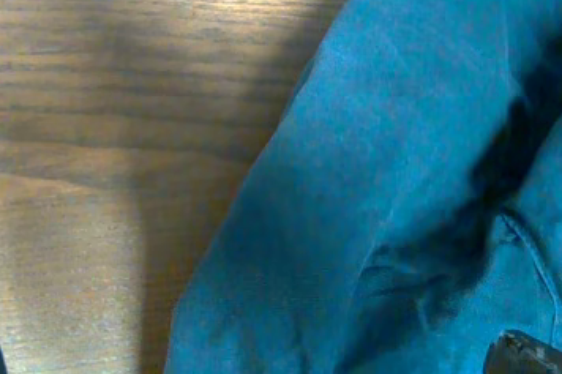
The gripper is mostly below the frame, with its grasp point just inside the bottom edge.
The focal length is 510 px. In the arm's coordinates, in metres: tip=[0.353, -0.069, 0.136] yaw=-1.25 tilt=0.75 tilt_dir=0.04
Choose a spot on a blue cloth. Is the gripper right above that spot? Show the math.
Blue cloth: at (493, 188)
Where the gripper would land: (183, 340)
Offset right in the picture ≈ 0.153 m
Offset up in the picture ≈ 0.069 m
Picture right, in the arm's axes = (cos(yaw), sin(yaw)) = (cos(-1.25), sin(-1.25)) = (0.315, -0.949)
Picture up, in the arm's axes = (-sin(yaw), cos(yaw)) = (0.949, 0.315)
Move = offset right × picture right + offset up × picture up = 0.153 × (0.315, -0.949) + 0.069 × (0.949, 0.315) = (0.114, -0.123) m
New position = tip + move = (0.353, -0.069) + (0.114, -0.123) = (0.467, -0.192) m
Distance to move = √(0.114² + (-0.123)²) = 0.168 m
Lined up (within 0.02 m)? 0.168 ≥ 0.02, so no
